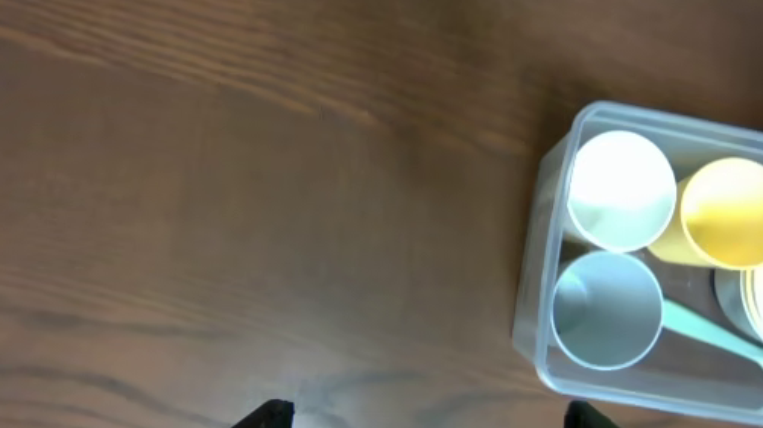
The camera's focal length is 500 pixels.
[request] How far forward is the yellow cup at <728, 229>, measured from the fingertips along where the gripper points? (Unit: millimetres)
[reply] 255 mm ahead.
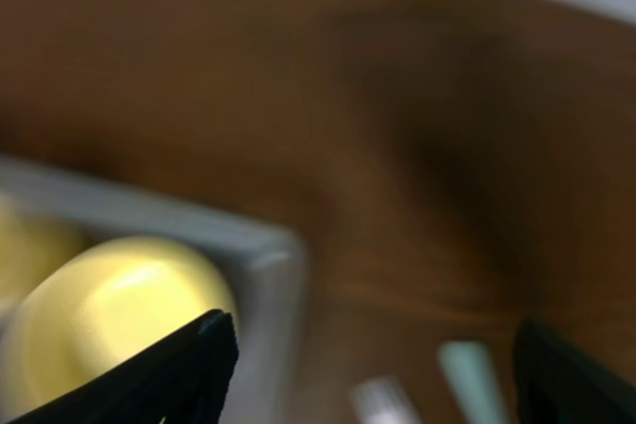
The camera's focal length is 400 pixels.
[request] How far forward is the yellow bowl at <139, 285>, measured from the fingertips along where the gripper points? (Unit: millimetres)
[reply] 151 mm ahead.
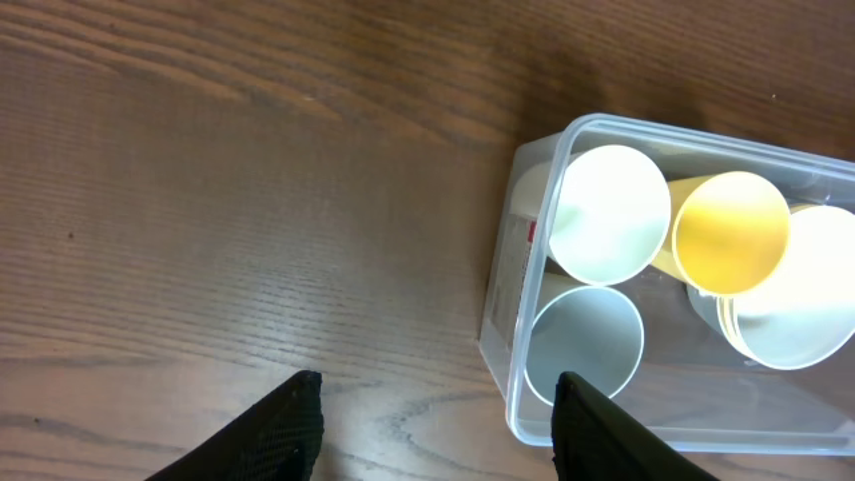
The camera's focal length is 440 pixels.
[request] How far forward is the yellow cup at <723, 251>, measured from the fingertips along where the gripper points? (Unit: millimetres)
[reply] 178 mm ahead.
